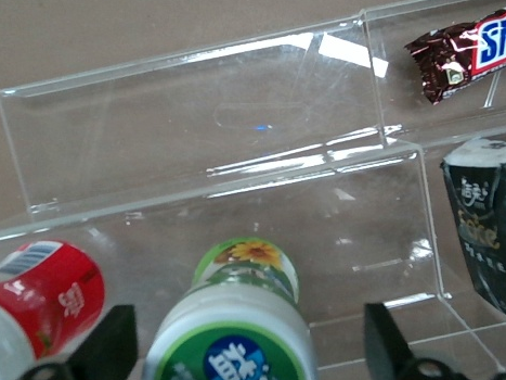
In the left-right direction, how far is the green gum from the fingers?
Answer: 4 mm to the left
